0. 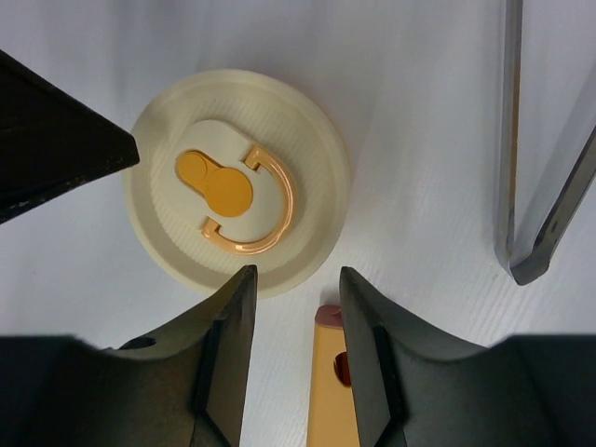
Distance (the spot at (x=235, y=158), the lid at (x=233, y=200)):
2 centimeters
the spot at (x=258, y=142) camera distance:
18 centimeters
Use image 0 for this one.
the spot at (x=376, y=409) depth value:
8 centimeters
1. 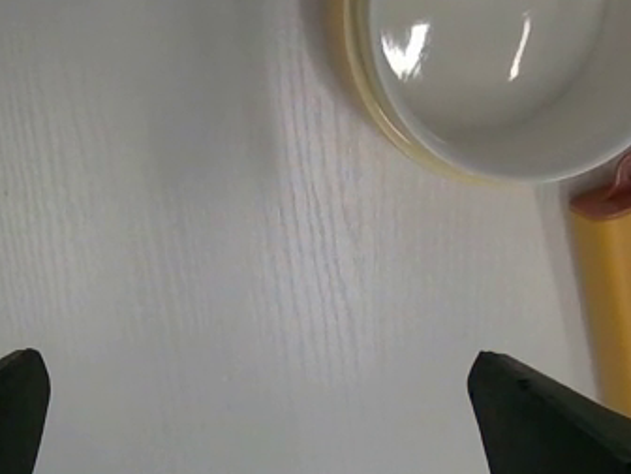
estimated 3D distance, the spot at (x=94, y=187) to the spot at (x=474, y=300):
16 centimeters
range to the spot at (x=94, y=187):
27 centimeters
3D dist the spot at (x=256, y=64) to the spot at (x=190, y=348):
12 centimeters
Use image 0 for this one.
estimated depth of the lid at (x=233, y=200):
18 centimeters
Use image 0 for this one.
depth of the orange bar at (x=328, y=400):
25 centimeters
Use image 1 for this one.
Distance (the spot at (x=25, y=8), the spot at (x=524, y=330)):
24 centimeters
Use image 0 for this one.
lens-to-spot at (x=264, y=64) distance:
23 centimeters
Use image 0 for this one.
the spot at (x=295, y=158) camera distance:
17 centimeters
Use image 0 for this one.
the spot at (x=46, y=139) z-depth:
12 centimeters
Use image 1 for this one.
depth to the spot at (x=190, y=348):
30 centimeters
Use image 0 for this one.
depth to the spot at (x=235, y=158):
18 centimeters
